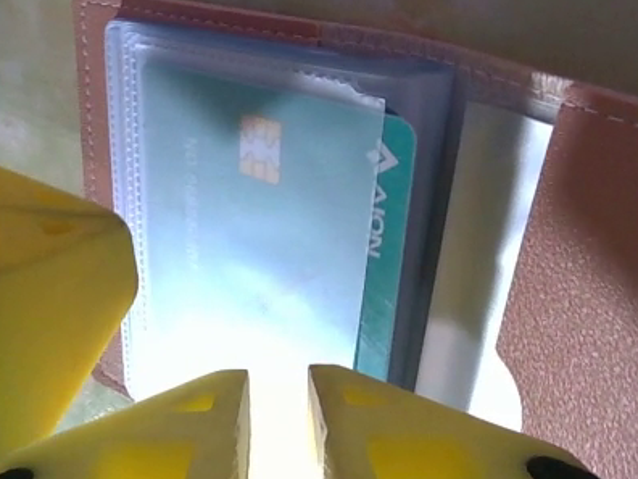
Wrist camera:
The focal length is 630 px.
Query: Left or right: which lateral move takes the gripper away from the wallet at (608,266)?
Result: left
Query: Is the gripper positioned left of the teal credit card at (397,154)?
Result: yes
Query: As seen in the frame, should the wallet at (608,266) be carried up or down to reach the teal credit card at (397,154)?
Result: up
